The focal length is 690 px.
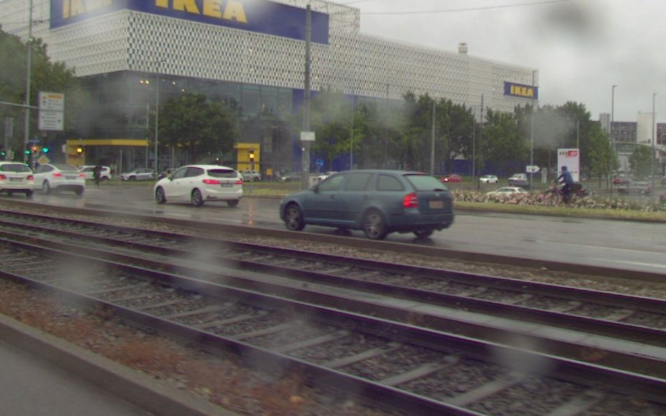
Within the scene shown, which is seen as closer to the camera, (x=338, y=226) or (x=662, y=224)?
(x=338, y=226)

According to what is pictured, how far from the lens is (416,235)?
13443 millimetres

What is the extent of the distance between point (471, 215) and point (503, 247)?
5.03 feet

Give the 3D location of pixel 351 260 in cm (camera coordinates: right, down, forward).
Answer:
(36, 92, 1286)

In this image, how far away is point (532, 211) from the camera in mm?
27964

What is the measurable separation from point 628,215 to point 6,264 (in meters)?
24.4

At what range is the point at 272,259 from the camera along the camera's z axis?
42.4 feet

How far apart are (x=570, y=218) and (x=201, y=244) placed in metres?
15.1

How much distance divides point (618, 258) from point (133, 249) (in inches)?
399

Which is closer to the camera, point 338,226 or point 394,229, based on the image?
point 394,229

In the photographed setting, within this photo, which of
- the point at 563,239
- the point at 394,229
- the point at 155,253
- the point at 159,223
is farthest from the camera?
the point at 159,223

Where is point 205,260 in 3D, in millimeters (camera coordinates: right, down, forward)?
(-2490, 969, 13795)

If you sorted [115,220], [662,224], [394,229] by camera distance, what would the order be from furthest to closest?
[662,224] > [115,220] > [394,229]

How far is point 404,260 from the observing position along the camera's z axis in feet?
40.5

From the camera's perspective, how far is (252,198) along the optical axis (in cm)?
2654

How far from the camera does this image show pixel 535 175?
7328 centimetres

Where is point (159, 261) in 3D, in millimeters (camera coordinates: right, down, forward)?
(-3134, 929, 12843)

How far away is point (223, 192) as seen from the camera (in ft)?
83.9

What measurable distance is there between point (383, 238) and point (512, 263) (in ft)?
12.2

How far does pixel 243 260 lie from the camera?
44.3 ft

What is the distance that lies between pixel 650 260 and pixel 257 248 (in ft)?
25.5

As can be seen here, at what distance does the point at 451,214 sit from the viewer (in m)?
13.0

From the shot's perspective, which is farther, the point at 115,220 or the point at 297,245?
the point at 115,220
